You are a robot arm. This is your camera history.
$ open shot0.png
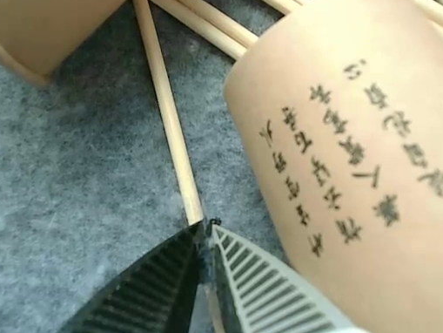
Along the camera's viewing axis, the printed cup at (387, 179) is 0.074 meters out.
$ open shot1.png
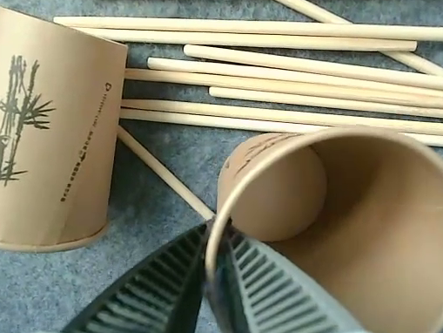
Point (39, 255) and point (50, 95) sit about 0.127 meters from each other.
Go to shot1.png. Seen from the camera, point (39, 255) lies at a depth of 0.236 meters.
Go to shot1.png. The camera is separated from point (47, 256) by 0.235 meters.
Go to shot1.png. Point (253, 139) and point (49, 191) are 0.092 meters apart.
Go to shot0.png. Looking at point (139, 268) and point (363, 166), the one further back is point (139, 268).
